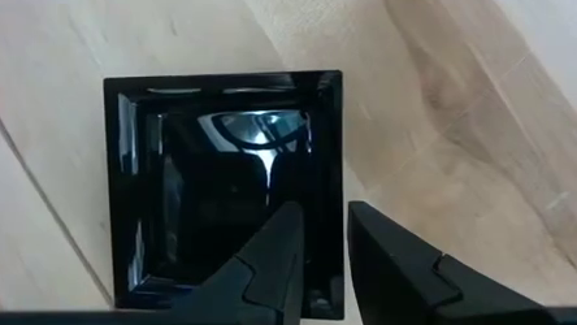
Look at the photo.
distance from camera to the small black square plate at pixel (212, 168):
118mm.
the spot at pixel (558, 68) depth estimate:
108mm.
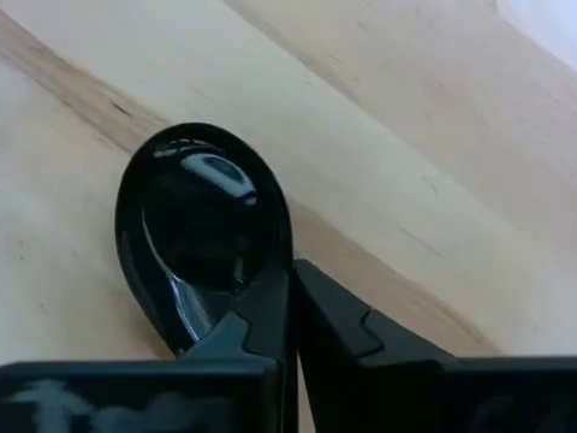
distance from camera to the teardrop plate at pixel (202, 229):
112mm.
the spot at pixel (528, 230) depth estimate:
115mm.
